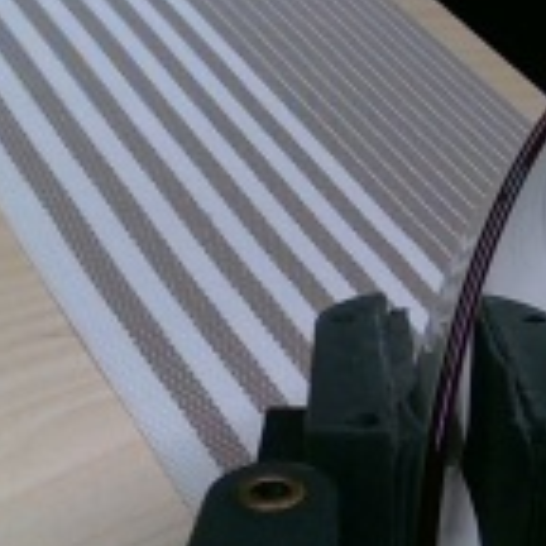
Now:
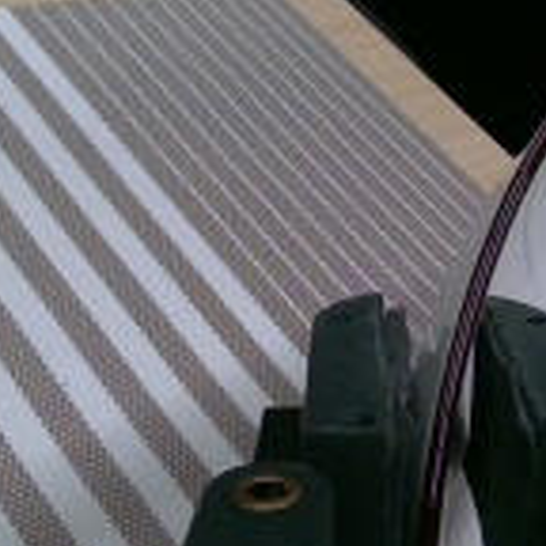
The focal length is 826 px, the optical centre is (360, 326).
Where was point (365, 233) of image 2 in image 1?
[450, 155]
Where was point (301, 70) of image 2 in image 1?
[393, 39]
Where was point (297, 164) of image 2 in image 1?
[392, 102]
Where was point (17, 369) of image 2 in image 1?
[177, 205]
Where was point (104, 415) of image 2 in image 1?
[244, 243]
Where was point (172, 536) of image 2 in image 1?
[300, 329]
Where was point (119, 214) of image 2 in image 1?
[251, 116]
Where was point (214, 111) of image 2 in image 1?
[323, 58]
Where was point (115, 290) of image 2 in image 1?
[250, 165]
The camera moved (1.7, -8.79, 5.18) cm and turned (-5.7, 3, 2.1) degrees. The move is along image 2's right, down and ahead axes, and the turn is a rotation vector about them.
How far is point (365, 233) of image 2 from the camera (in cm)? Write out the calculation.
Same point in image 1: (450, 155)
Lens distortion: small
Corrected for the turn = (450, 155) rotated by (5.7, -3, -2.1) degrees = (400, 66)
Shift in y = 66 − 233 = -167 px
Pixels from centre = 66 − 326 = -260 px
Depth = (focal length × move down − pixels from centre × move ahead) / shift = (826 × (-8.79) − (-260) × 5.18) / (-167) = (-7260.54 − (-1346.8)) / (-167) = -5913.74 / (-167) = 35.4 cm
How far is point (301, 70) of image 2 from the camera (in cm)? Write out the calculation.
Same point in image 1: (393, 39)
Lens distortion: small
Corrected for the turn = (393, 39) rotated by (5.7, -3, -2.1) degrees = (338, -57)
Shift in y = -57 − 70 = -127 px
Pixels from centre = -57 − 326 = -383 px
Depth = (focal length × move down − pixels from centre × move ahead) / shift = (826 × (-8.79) − (-383) × 5.18) / (-127) = (-7260.54 − (-1983.94)) / (-127) = -5276.6 / (-127) = 41.5 cm
